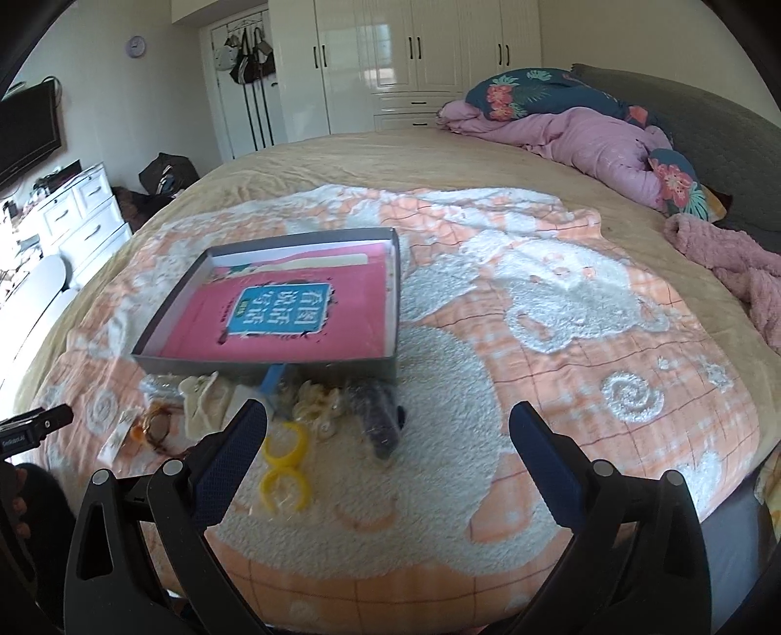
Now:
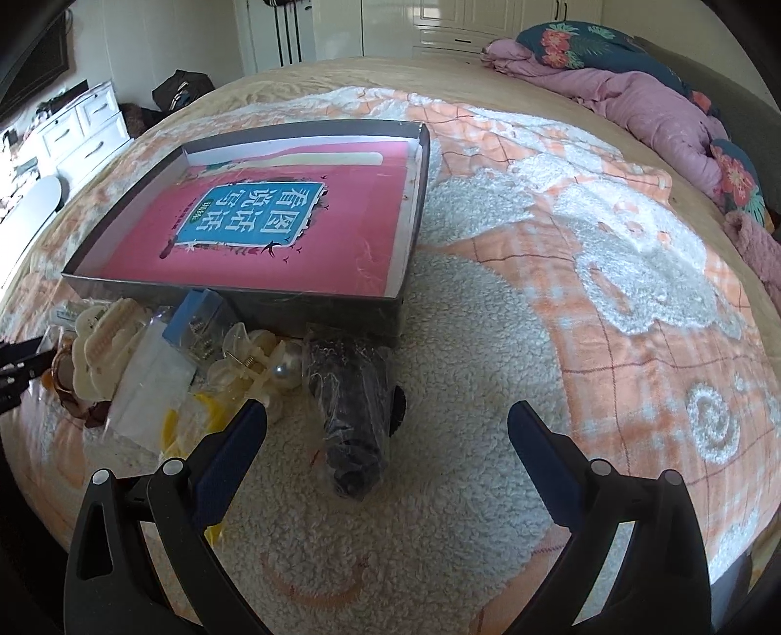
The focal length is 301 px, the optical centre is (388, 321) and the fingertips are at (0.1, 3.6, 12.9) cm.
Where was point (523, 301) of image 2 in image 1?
[467, 347]
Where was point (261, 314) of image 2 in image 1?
[318, 374]
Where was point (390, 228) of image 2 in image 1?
[381, 313]
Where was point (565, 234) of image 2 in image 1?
[499, 294]
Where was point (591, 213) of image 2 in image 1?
[524, 270]
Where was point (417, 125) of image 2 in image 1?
[389, 229]
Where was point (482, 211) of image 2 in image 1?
[440, 291]
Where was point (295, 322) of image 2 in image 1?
[337, 377]
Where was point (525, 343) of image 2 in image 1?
[469, 370]
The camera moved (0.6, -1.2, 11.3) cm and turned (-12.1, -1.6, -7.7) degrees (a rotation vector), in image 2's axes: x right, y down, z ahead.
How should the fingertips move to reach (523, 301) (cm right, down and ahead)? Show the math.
Same point in image 1: (467, 347)
Lens distortion: too large to triangulate
Depth: about 15.4 cm
Right of the camera: about 7.5 cm
Down from the camera: about -1.1 cm
From the fingertips = (right, down, depth) - fingertips = (7.5, -1.1, 15.4) - (0.1, 3.6, 12.9) = (7.4, -4.7, 2.5) cm
Between the fingers? no
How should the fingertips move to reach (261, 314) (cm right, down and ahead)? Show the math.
Same point in image 1: (318, 374)
Lens distortion: small
With the camera's turn undone = (318, 374) rotated by (12.1, 1.6, 7.7) degrees = (325, 301)
Shift in x = 325 - 261 = 64 px
Pixels from centre = 325 - 388 = -63 px
Depth = (focal length * move right - pixels from centre * move ahead) / shift = (301 * 0.6 - (-63) * 11.3) / 64 = (180.6 - (-711.9)) / 64 = 892.5 / 64 = 13.9 cm
Right of the camera: about -6.3 cm
Down from the camera: about -0.4 cm
From the fingertips = (right, down, depth) - fingertips = (-6.3, -0.4, 13.9) - (0.1, 3.6, 12.9) = (-6.4, -4.0, 1.0) cm
Between the fingers? no
